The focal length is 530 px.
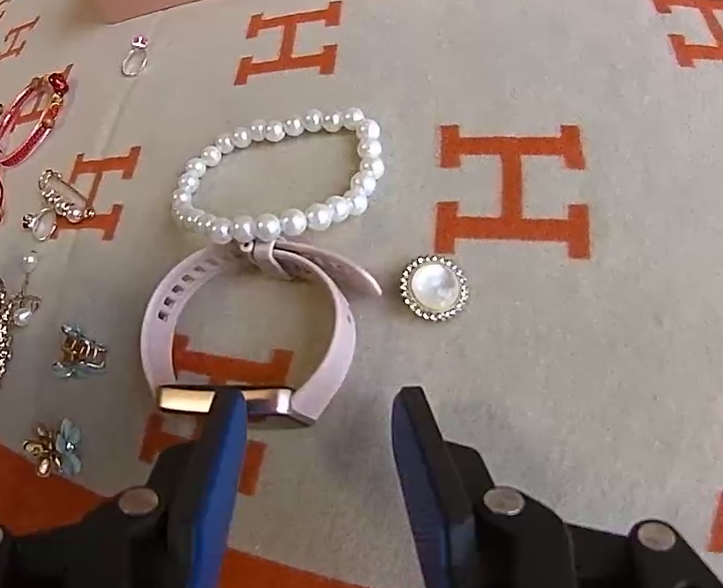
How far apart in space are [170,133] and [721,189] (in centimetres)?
20.9

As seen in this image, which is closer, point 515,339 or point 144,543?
point 144,543

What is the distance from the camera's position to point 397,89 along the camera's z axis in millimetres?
176

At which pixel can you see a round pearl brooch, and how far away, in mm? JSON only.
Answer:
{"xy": [434, 288], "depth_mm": 145}

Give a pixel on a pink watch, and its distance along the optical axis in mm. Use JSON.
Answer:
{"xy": [248, 325], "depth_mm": 163}

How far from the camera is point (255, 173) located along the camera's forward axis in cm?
18.3

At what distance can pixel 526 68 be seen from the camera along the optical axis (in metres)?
0.16

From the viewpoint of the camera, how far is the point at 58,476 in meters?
0.17

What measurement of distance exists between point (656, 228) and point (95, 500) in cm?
20.3

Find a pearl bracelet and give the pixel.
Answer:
(281, 181)

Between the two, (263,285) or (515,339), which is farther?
(263,285)

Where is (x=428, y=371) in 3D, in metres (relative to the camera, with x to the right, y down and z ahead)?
(0.019, 0.021, 0.142)

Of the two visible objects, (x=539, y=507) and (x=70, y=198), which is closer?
(x=539, y=507)

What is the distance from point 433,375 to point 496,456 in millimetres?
28

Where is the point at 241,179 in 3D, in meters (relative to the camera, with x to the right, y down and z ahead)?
(-0.043, -0.041, 0.184)

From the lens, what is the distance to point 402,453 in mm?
110

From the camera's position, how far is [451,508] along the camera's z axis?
3.07 inches

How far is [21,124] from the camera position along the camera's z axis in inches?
10.11

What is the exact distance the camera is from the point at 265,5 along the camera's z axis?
0.22m

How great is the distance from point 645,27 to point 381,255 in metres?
0.13
